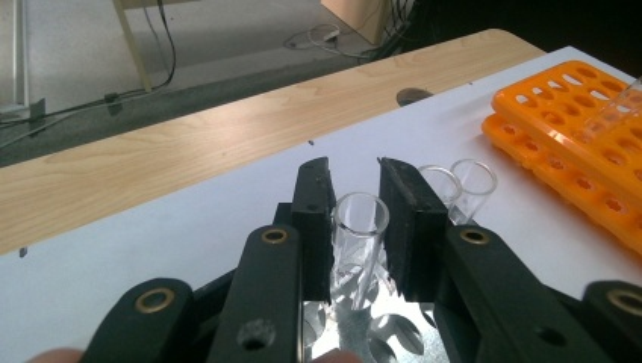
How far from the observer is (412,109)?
312 millimetres

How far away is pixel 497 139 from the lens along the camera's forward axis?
0.878ft

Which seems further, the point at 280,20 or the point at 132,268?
the point at 280,20

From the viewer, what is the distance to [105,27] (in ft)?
5.64

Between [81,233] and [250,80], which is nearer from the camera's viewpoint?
[81,233]

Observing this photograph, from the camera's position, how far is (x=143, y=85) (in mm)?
1398

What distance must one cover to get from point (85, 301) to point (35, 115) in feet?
4.91

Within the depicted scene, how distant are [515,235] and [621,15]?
1.00m

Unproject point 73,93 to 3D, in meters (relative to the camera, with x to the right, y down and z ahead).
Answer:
(-1.034, -0.371, 1.362)

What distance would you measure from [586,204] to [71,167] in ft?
1.27

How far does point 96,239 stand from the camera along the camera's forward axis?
201 mm

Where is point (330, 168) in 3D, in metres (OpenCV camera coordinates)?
(0.008, -0.010, 0.254)

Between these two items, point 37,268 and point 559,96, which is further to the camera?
point 559,96

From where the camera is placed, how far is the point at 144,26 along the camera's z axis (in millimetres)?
1714

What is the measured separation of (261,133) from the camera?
302mm

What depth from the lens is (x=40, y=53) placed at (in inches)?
60.40

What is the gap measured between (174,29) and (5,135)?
3.085 ft
